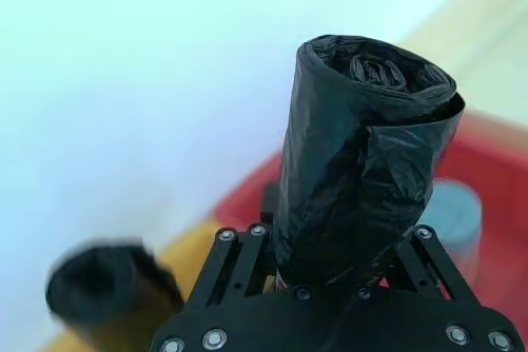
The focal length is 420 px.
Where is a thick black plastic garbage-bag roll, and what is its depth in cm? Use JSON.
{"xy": [370, 161], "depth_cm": 10.3}
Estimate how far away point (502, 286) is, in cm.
30.9
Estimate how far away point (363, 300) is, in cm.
11.6
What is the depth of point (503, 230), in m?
0.33
